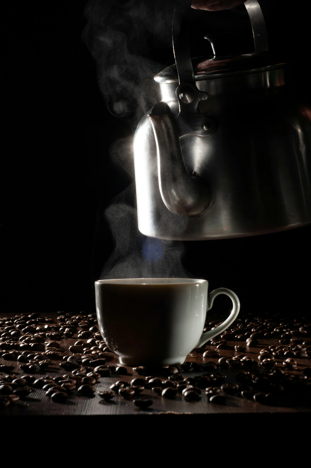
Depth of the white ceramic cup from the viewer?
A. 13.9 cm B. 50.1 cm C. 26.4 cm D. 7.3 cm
B.
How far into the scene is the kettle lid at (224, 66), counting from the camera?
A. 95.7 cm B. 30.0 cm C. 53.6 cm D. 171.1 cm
C.
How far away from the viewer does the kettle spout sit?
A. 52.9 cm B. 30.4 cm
A.
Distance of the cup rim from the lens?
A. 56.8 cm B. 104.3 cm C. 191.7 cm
A.
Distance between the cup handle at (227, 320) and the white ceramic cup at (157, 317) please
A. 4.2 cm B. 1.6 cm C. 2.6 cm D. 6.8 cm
D.
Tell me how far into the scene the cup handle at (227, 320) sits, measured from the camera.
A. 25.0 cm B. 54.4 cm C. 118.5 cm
B.
